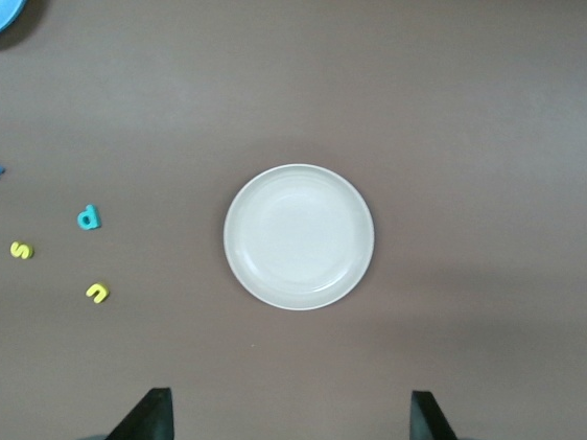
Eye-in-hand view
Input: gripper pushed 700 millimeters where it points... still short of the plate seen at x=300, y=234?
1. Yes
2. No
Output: 2
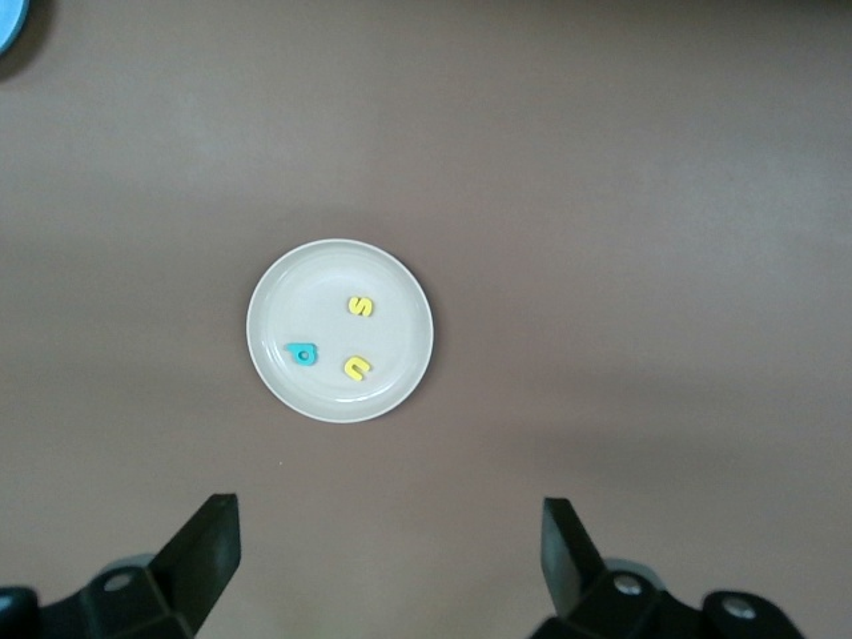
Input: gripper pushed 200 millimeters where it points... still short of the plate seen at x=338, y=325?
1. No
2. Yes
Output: 2
